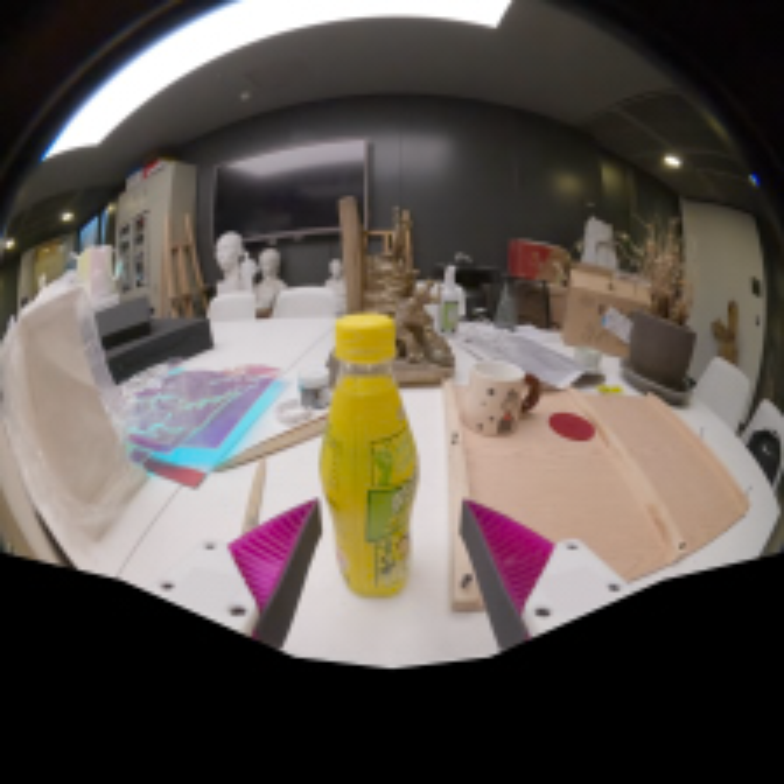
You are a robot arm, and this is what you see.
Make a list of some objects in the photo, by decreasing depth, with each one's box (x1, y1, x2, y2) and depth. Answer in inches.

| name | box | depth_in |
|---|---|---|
| white plaster bust | [256, 248, 287, 312] | 91.5 |
| white plaster bust | [238, 252, 259, 294] | 87.5 |
| black television screen | [214, 140, 368, 242] | 82.1 |
| white plaster bust | [217, 231, 245, 294] | 81.6 |
| white chair | [206, 290, 256, 322] | 67.6 |
| white chair | [273, 287, 336, 318] | 62.9 |
| cardboard box | [560, 262, 651, 357] | 32.9 |
| black box | [105, 318, 214, 385] | 27.7 |
| red circle coaster | [550, 413, 595, 441] | 18.6 |
| spotted ceramic mug | [462, 360, 539, 438] | 16.6 |
| yellow bottle | [322, 315, 416, 595] | 6.2 |

